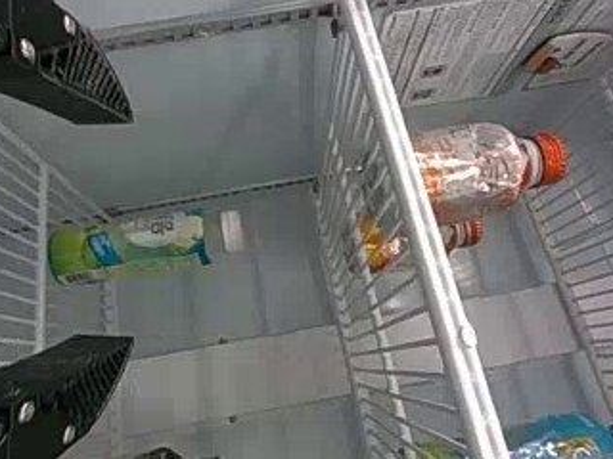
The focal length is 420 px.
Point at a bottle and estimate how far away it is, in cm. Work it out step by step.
Pixel: (481, 165)
Endpoints: (484, 123), (503, 209)
Size in pixels = √((503 − 484)² + (209 − 123)²) = 88 px
Actual size ≈ 5.9 cm
Distance = focal length × actual size ÷ size in pixels = 420 × 5.9 ÷ 88 = 28.2 cm
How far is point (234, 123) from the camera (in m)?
0.410
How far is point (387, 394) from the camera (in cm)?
33.0
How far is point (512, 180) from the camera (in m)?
0.264
